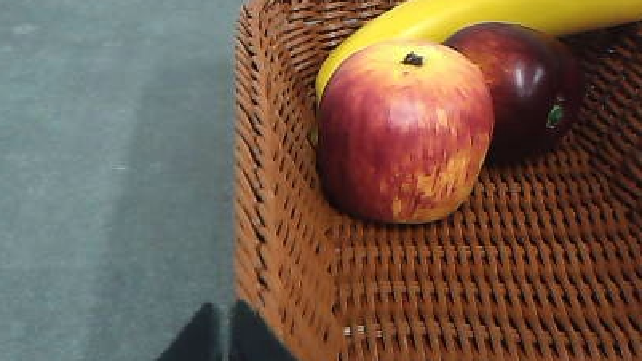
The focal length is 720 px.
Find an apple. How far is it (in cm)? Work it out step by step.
Pixel: (403, 112)
Edges: (401, 223), (408, 43)
Apparent span = √((408 − 401)² + (223 − 43)²) = 180 px
Actual span ≈ 7.3 cm
Distance from the camera = focal length × actual span ÷ apparent span = 720 × 7.3 ÷ 180 = 29.2 cm
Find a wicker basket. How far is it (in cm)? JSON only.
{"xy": [527, 339], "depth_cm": 25.7}
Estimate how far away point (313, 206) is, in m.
0.30
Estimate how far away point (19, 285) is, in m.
0.30
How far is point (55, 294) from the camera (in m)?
0.30
